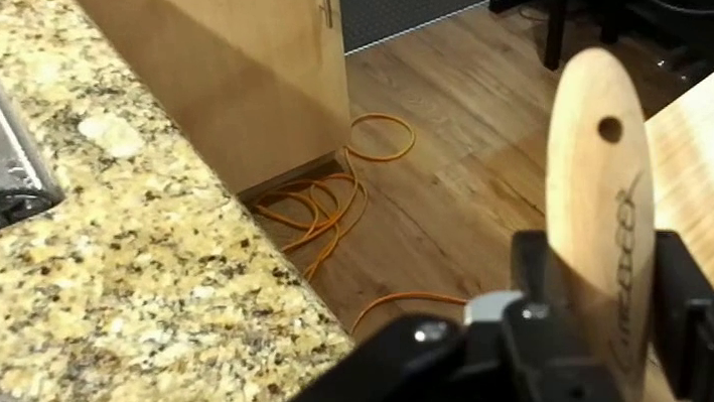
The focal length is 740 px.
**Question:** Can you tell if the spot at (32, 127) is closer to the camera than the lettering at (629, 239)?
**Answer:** No.

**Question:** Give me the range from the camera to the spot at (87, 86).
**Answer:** 64.4 centimeters.

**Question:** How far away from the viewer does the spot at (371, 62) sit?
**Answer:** 216.8 centimeters.

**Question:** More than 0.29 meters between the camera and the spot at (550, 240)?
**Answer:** No.

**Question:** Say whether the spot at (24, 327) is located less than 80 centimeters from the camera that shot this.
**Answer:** Yes.

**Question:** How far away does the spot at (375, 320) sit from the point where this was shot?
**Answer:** 150.0 centimeters.

